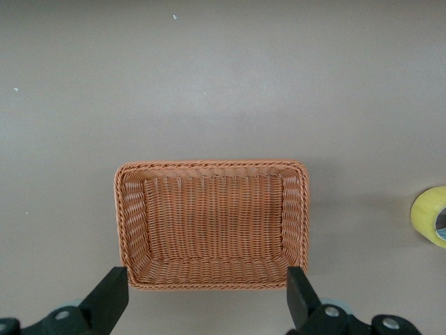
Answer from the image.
Looking down the gripper's axis, the fingertips are behind the brown wicker basket at pixel [209, 167] by 310mm.
